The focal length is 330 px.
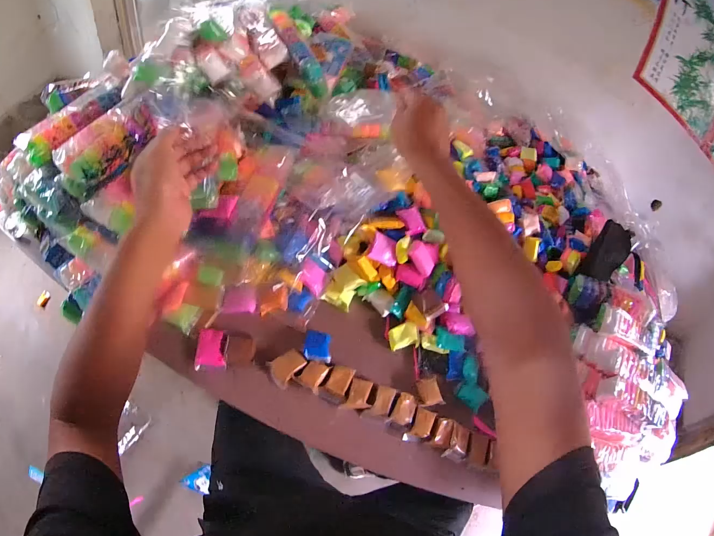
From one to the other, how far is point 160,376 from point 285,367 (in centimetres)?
77.6

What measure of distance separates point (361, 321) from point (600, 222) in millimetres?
812

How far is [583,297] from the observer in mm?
651

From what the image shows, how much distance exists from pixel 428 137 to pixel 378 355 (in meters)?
0.39

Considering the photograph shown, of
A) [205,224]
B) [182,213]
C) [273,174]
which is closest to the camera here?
[182,213]

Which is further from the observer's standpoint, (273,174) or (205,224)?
(273,174)

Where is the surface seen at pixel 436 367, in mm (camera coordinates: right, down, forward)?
(157, 186, 606)

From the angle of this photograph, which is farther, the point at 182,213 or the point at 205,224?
the point at 205,224

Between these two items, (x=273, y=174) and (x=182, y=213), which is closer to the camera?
(x=182, y=213)

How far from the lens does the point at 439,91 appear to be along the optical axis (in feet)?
2.81

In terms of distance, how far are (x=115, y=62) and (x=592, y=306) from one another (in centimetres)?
118.5

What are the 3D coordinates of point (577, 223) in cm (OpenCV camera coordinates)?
(69.1, -12.9, 85.1)

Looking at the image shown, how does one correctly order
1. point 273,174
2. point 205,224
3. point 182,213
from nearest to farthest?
point 182,213
point 205,224
point 273,174

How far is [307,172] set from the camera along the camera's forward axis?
0.69m

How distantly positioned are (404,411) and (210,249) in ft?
1.46

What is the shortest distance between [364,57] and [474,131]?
420 millimetres

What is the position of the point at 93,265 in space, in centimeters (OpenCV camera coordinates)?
(-44.5, -0.3, 43.9)

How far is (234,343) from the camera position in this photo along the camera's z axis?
53.9cm

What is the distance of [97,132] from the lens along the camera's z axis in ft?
1.31

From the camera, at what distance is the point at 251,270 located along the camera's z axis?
56.0 cm

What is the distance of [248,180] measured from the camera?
59.5 cm

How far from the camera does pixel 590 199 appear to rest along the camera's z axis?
0.85 m

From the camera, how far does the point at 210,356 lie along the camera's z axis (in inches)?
20.22
